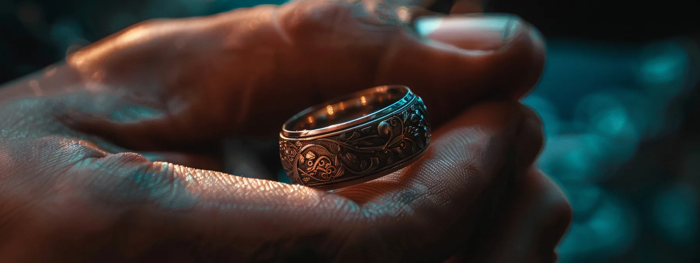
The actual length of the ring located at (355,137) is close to 2.2 centimetres.
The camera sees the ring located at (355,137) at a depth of 10.0 centimetres.
